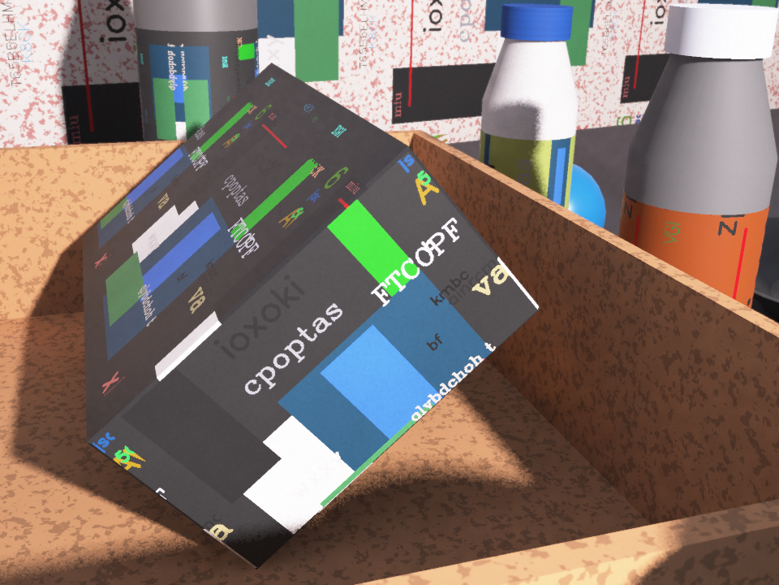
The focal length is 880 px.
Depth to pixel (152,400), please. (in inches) 7.9in
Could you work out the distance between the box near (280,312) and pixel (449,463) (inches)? 3.9in
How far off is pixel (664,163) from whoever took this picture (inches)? 10.2in
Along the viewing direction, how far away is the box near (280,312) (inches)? 8.0in
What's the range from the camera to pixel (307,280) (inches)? 8.0in
